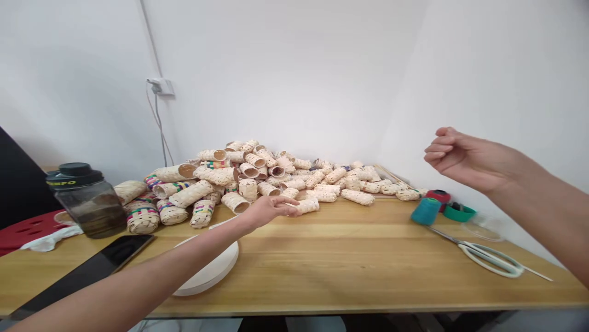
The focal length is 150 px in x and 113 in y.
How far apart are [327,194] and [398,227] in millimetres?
242

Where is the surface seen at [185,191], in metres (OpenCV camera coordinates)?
(-0.336, 0.104, 0.456)

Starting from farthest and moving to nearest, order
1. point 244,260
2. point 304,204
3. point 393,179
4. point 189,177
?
point 393,179 > point 189,177 > point 304,204 > point 244,260

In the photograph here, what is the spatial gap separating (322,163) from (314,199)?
16.87 inches

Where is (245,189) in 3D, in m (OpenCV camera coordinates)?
(-0.167, 0.109, 0.518)

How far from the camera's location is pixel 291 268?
296 millimetres

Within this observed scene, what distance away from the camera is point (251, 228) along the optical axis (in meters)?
0.251

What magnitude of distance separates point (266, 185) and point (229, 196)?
0.138 metres

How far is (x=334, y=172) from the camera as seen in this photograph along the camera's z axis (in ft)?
2.167

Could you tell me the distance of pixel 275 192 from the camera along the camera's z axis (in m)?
0.599

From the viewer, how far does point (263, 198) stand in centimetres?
29.2

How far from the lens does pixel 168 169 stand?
1.613ft

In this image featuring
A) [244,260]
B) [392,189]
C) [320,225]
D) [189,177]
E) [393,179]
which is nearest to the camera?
[244,260]

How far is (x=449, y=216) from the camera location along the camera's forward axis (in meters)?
0.486

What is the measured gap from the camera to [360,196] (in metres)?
0.546

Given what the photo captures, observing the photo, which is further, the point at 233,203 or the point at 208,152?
the point at 208,152

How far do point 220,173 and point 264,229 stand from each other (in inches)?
11.22

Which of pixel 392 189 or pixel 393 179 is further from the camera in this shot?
pixel 393 179

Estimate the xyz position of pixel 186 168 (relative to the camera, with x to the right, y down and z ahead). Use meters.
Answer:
(-0.415, 0.011, 0.568)

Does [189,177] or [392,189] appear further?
[392,189]

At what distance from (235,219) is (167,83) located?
92.3 cm

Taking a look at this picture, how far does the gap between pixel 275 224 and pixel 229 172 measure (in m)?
0.307

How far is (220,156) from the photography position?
60.7 centimetres
